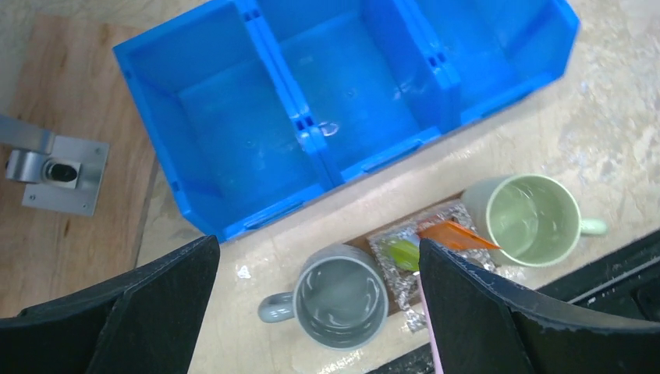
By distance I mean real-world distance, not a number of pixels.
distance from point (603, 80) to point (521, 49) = 13.2 cm
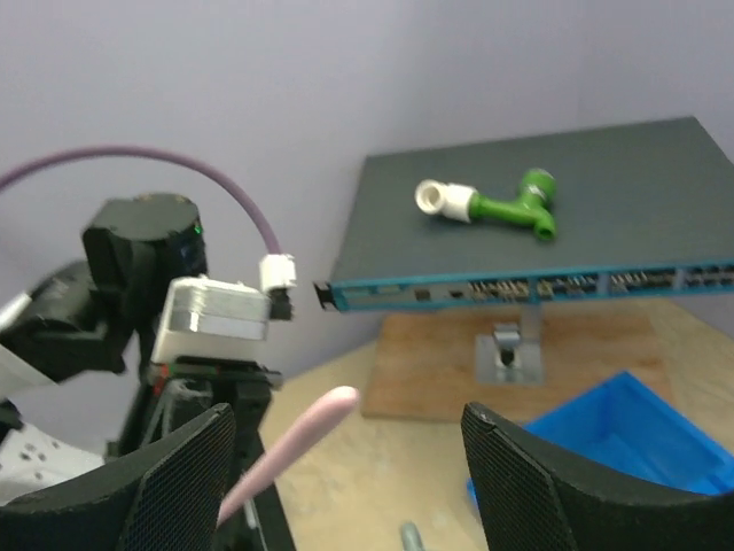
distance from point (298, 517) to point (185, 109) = 55.7 cm
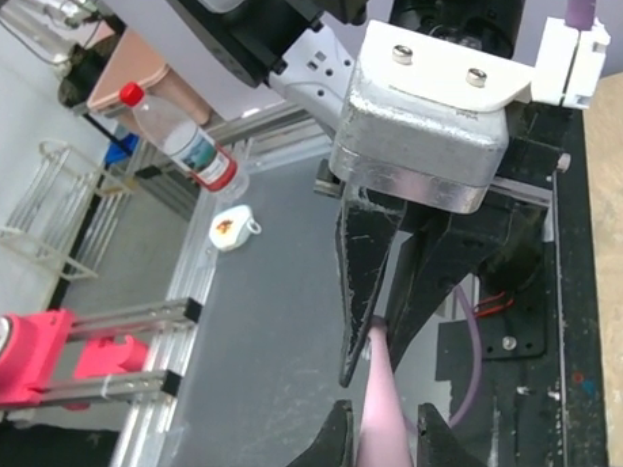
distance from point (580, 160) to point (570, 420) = 29.8 cm
